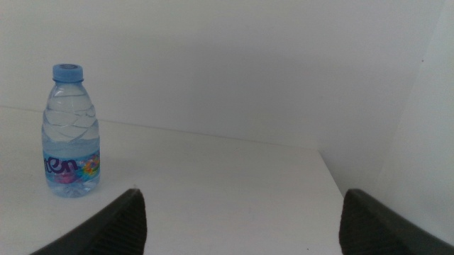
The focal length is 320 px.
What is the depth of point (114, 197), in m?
0.429
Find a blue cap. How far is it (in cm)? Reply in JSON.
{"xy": [68, 71], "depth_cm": 36.6}
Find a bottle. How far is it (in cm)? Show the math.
Location: (69, 130)
Endpoints: (70, 64), (70, 197)
Size in the image = 197 - 64 = 133 px
Real size ≈ 16.6 cm
Depth = focal length · real size / size in the image = 320 · 16.6 / 133 = 39.9 cm
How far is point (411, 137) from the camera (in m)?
0.594
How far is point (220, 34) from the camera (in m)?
0.583
